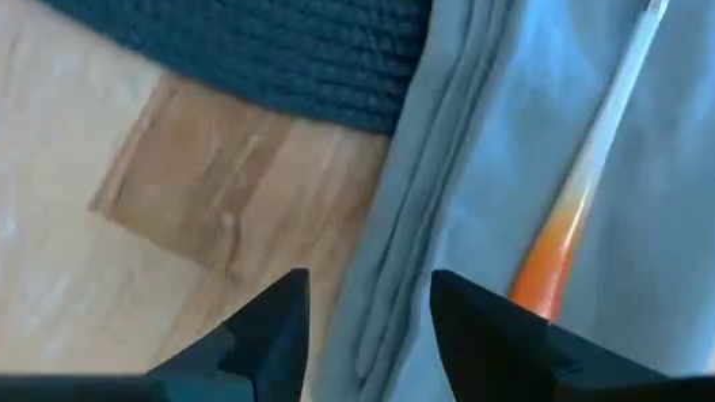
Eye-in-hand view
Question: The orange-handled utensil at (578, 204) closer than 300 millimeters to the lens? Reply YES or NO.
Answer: YES

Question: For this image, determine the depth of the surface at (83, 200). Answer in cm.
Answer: 10.8 centimeters

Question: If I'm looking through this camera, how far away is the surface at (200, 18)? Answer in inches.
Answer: 4.3 inches

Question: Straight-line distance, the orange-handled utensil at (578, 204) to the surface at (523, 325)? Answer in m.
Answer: 0.071 meters

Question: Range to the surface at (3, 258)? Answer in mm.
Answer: 104 millimeters

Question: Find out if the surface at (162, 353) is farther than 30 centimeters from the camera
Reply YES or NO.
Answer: NO

